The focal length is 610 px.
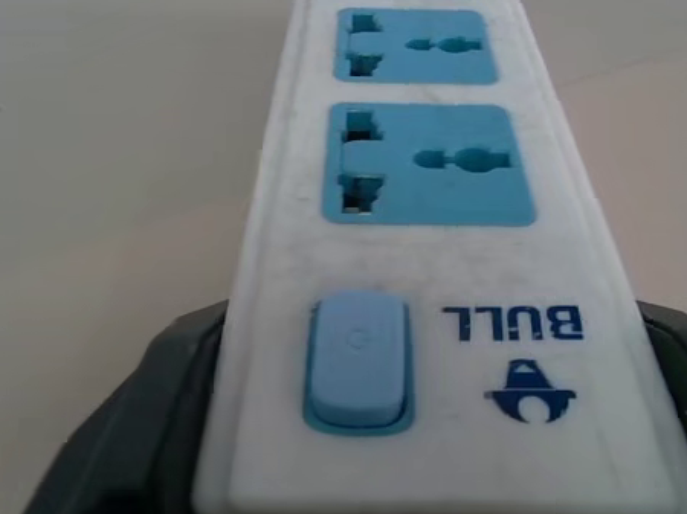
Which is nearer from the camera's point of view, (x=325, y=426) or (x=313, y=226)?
(x=325, y=426)

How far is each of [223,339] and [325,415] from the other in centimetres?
1.8

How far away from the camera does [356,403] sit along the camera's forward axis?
0.063 metres

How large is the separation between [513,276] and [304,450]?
3.4cm

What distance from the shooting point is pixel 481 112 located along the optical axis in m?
0.104

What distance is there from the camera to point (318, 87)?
0.365 feet

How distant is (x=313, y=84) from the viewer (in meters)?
0.112

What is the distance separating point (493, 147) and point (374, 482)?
5.8 cm

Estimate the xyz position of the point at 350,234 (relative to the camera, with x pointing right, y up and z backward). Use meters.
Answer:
(0.001, 0.003, -0.083)

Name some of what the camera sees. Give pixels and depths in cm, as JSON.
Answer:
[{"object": "pale blue switch", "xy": [361, 360], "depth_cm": 6.7}]

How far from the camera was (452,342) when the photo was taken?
0.070 m

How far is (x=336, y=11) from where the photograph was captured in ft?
0.432

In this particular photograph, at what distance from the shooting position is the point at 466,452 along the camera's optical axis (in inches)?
2.45

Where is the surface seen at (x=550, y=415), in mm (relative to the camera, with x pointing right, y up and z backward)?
(23, -17, -65)

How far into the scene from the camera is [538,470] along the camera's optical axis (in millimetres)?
61

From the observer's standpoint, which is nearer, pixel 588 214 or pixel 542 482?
pixel 542 482

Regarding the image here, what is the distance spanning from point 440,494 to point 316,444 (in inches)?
0.54
